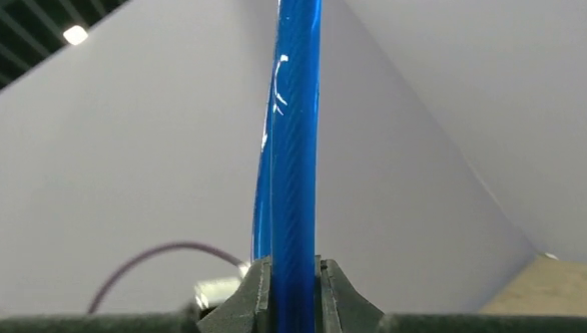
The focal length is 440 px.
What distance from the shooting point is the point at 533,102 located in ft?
2.05

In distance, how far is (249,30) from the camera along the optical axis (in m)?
0.88

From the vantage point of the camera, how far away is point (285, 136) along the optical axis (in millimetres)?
112

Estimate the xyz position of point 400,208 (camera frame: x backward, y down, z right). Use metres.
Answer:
(-0.876, 0.084, 0.216)

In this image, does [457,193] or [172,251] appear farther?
[457,193]

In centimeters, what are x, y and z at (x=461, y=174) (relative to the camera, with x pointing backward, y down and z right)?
(-89.3, 1.5, 34.8)

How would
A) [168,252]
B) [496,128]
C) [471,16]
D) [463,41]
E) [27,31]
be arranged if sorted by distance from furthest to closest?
[27,31] > [168,252] > [496,128] > [463,41] > [471,16]

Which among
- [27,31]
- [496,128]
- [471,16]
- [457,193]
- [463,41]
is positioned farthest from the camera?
[27,31]

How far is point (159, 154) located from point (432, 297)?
0.61 metres

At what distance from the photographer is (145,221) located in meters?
0.84

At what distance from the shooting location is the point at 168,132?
2.796 ft

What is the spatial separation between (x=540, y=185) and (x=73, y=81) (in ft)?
2.88

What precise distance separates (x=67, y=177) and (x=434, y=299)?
0.75 m

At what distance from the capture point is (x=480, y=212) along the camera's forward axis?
35.02 inches

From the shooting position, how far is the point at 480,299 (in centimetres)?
87.2

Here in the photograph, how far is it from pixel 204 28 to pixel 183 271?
477 millimetres

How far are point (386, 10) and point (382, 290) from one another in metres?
0.54

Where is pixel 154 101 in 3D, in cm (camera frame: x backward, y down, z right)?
(-85.5, -12.6, -27.1)

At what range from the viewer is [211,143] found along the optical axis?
857mm

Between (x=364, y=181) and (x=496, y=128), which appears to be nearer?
(x=496, y=128)

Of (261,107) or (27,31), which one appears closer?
(261,107)

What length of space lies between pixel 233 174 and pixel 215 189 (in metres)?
0.04

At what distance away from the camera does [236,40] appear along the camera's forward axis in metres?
0.87
